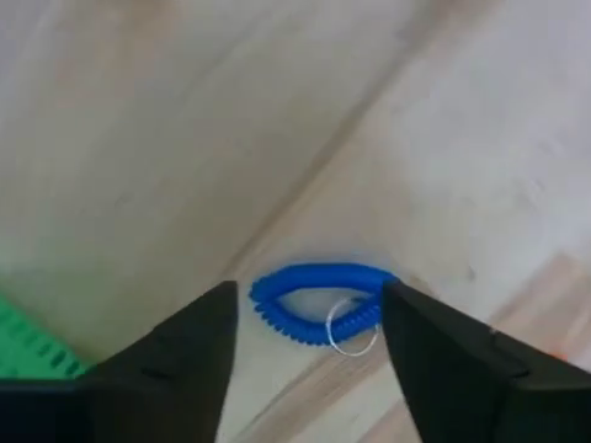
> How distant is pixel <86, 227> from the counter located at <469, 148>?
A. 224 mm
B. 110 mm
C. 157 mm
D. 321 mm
C
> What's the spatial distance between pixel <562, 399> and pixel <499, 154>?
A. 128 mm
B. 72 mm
A
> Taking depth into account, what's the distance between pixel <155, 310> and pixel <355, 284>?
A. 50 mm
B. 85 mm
B
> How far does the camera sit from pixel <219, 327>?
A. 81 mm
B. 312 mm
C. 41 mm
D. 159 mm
A
